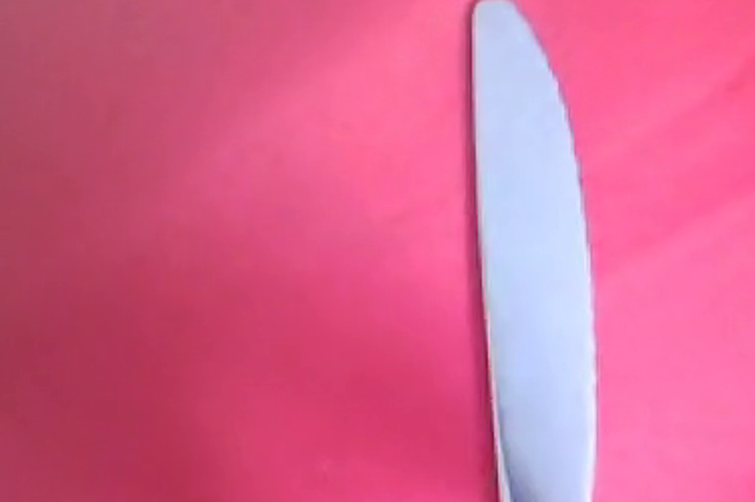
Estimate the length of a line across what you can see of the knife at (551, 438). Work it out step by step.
Real span ≈ 1.6 cm
Opposite edges: (494, 443), (594, 435)
Span in the image = √((594 − 494)² + (443 − 435)²) = 100 px
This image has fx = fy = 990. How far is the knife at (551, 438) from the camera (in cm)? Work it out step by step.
Distance = focal length × real span ÷ span in the image = 990 × 1.6 ÷ 100 = 15.8 cm
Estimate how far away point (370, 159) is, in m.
0.16
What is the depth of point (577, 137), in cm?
16.3
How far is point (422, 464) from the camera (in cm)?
15.1
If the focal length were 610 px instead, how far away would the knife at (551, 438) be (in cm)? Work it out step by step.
Distance = focal length × real span ÷ span in the image = 610 × 1.6 ÷ 100 = 9.8 cm
